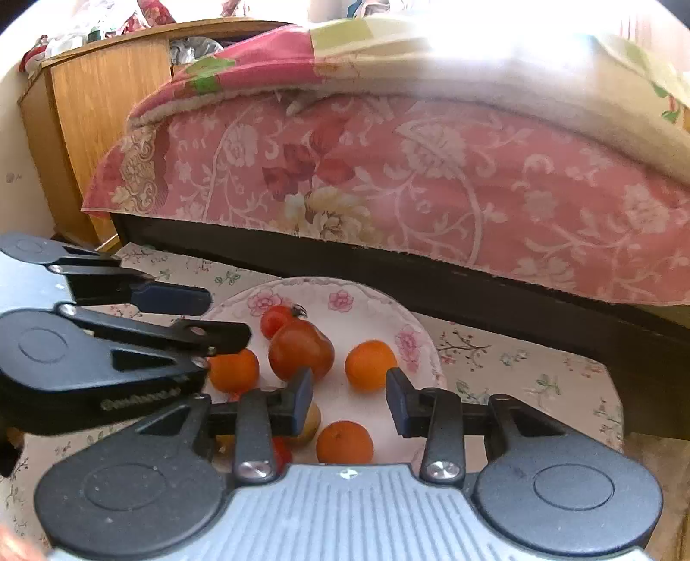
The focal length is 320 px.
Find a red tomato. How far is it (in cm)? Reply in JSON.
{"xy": [276, 316], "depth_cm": 22.8}
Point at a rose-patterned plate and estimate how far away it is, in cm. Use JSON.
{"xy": [350, 312], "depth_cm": 24.6}
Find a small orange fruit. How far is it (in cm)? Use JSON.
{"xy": [233, 373], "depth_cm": 19.5}
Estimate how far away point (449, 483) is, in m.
0.050
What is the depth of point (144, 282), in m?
0.155
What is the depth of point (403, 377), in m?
0.127
